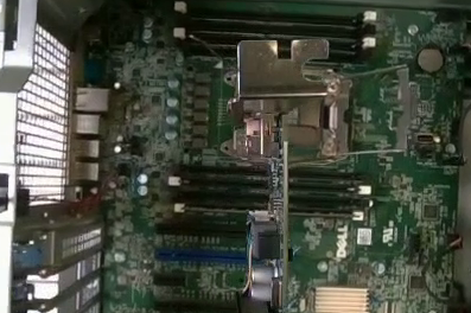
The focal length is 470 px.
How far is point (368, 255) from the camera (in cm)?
37.6
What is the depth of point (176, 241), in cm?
37.7
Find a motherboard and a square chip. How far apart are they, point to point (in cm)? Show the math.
Motherboard: at (373, 240), depth: about 37.6 cm
Square chip: at (431, 210), depth: about 37.4 cm
Difference across the image: about 5.2 cm
Depth difference = 37.6 - 37.4 = 0.2 cm
Distance = sqrt(difference across the image^2 + depth difference^2) = sqrt(5.2^2 + 0.2^2) = 5.2 cm
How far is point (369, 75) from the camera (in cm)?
36.9
